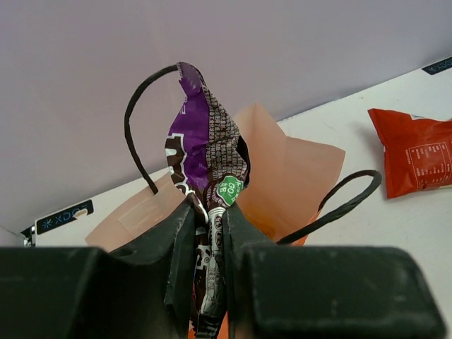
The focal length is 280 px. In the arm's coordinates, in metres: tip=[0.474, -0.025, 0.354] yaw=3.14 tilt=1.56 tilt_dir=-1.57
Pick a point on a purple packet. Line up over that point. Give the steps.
Purple packet: at (207, 167)
Where the gripper would land: (210, 203)
Offset right in the image ≈ 0.003 m
Offset up in the image ≈ 0.000 m
Image right, in the arm's axes = (cos(yaw), sin(yaw)) = (cos(3.14), sin(3.14)) = (-1.000, 0.002)
Image up, in the arm's axes = (-sin(yaw), cos(yaw)) = (-0.002, -1.000)
Move = offset right × image right + offset up × image up = 0.003 × (-1.000, 0.002) + 0.000 × (-0.002, -1.000) = (-0.003, 0.000) m
Goal = tip + move = (0.474, -0.025) + (-0.003, 0.000) = (0.471, -0.025) m
Distance to move = √((-0.003)² + 0.000²) = 0.003 m
Lined up already (within 0.02 m)? 0.003 < 0.02, so yes
